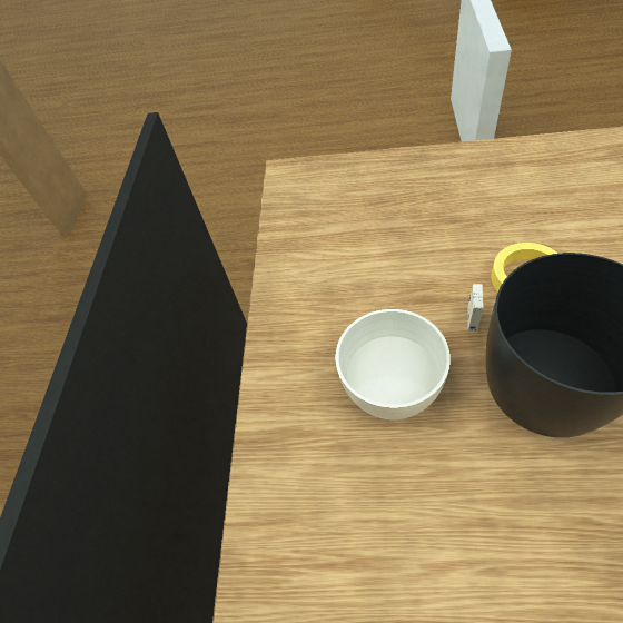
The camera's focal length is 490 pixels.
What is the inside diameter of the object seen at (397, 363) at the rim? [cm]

13.4

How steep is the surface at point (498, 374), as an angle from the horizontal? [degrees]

86

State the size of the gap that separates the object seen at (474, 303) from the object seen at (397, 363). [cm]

5.9

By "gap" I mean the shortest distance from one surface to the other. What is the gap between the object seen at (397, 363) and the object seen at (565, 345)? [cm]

4.2

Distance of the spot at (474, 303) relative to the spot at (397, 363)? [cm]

12.9

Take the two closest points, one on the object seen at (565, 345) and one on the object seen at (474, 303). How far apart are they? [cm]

2.5

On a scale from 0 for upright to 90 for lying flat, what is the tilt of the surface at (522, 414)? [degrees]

8

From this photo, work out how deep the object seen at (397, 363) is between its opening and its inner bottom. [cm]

5.1

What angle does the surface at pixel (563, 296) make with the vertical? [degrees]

5

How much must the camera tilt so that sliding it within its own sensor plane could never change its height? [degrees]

36

